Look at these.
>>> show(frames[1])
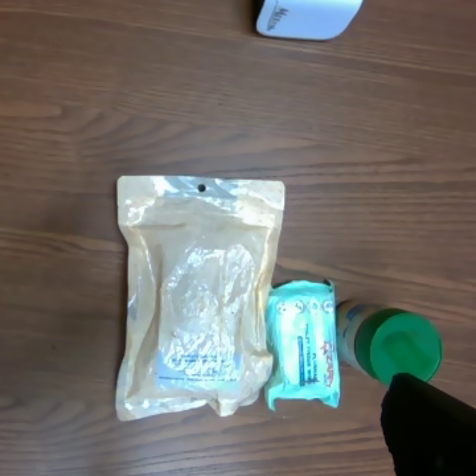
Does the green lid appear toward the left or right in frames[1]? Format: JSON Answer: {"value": "right"}
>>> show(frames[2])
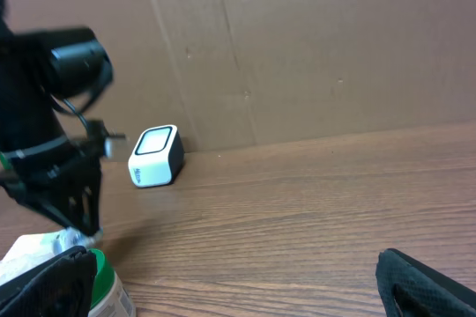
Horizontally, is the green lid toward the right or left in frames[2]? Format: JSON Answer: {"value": "left"}
